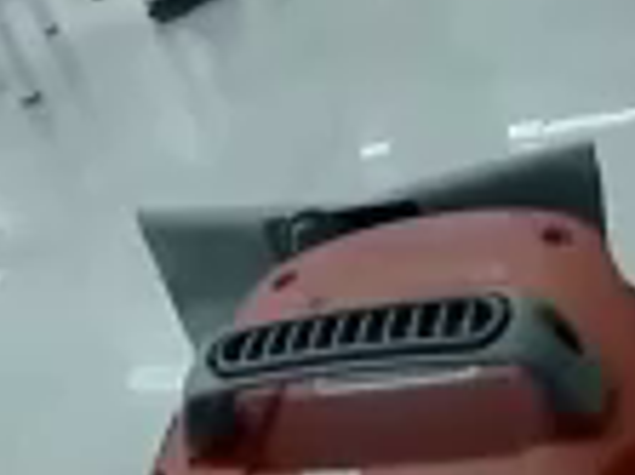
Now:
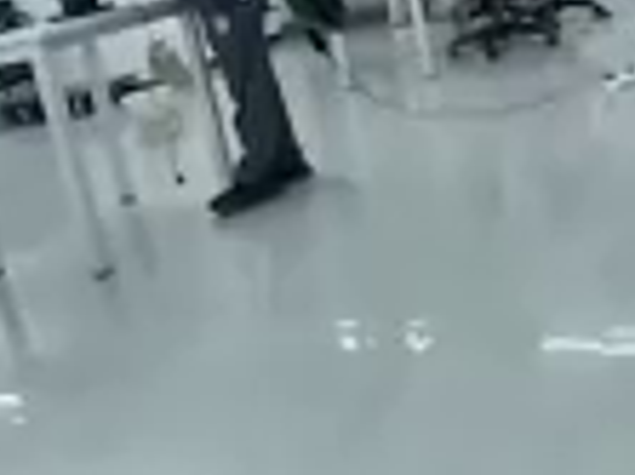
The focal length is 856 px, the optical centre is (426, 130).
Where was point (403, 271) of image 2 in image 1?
[342, 47]
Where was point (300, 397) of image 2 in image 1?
[241, 171]
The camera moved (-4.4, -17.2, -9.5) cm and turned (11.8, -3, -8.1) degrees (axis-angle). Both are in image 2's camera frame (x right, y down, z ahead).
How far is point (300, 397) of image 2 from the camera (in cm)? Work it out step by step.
Same point in image 1: (241, 171)
Lens distortion: too large to triangulate
Depth: about 164.4 cm
